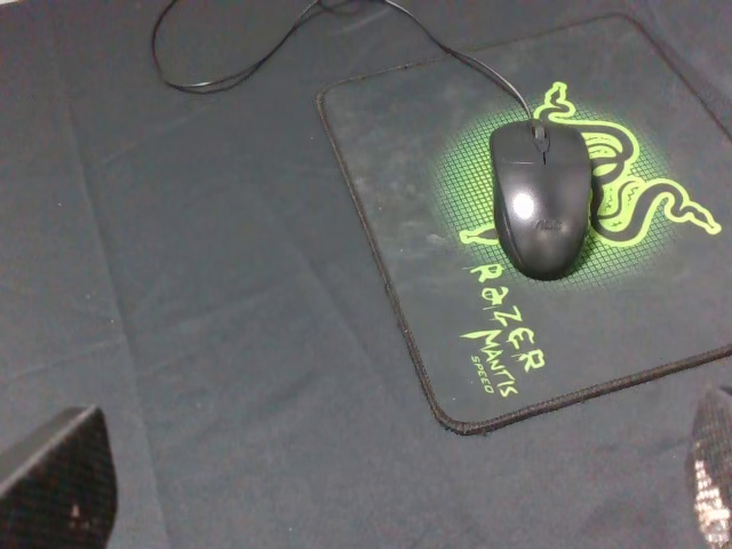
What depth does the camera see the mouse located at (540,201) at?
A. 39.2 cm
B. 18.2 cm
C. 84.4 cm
A

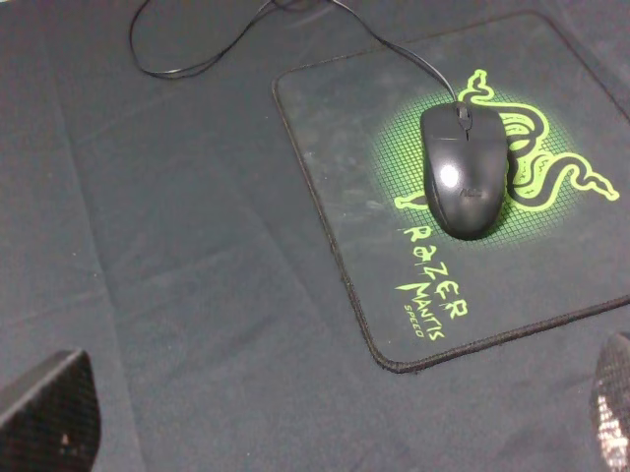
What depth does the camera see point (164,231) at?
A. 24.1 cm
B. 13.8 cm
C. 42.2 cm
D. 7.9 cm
C

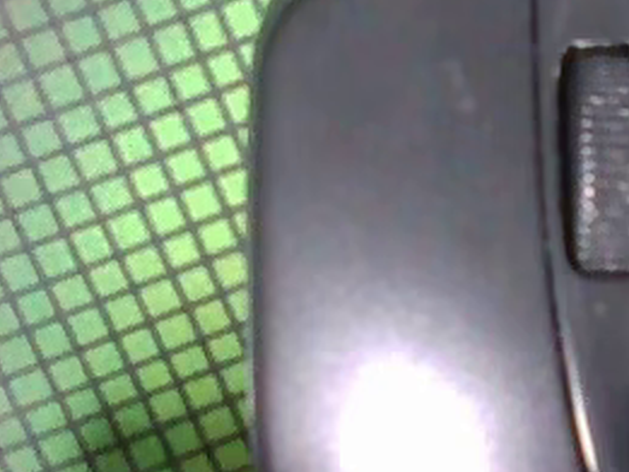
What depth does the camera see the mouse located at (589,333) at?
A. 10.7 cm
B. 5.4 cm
A

